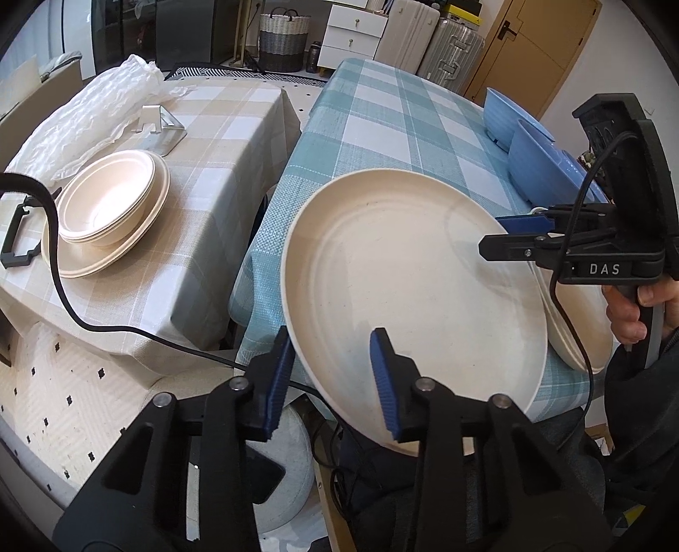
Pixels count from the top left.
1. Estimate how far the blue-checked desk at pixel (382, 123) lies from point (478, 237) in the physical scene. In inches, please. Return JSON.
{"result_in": 9.1}
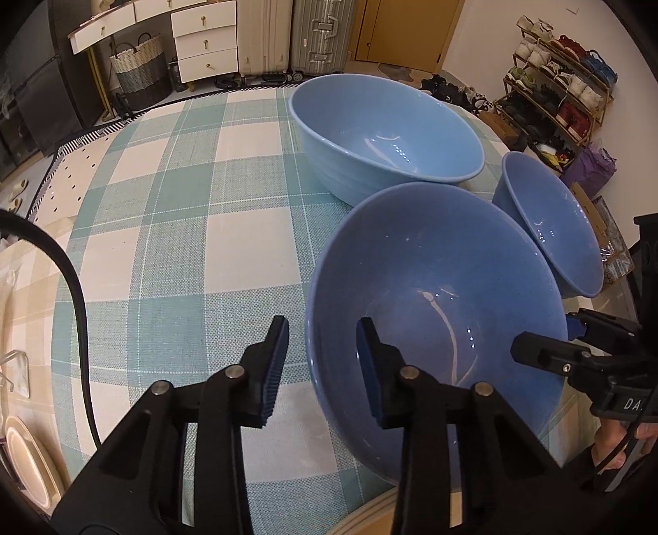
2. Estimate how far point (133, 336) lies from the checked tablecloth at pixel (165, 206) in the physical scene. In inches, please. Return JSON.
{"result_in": 6.1}
